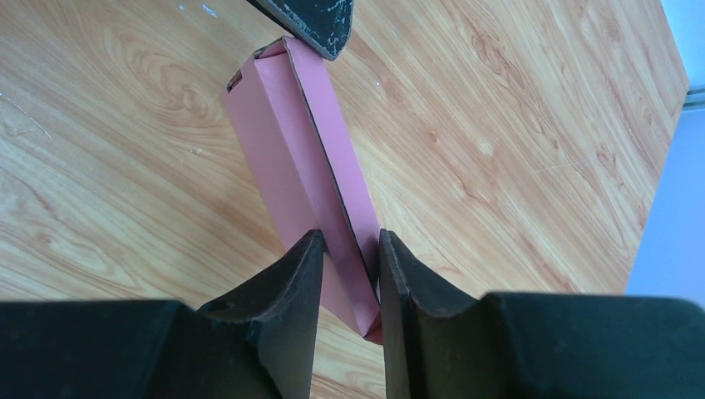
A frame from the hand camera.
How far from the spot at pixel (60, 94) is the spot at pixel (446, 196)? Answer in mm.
They're about 252 mm apart.

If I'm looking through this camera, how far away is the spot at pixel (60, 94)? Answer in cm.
Maybe 15.8 cm.

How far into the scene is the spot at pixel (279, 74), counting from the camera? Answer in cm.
The camera is 13.1 cm from the spot at pixel (279, 74).

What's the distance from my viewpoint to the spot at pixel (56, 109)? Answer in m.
I'd estimate 0.158 m.

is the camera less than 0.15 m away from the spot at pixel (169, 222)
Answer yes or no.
No.

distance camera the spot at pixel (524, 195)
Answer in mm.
It's 351 mm away.

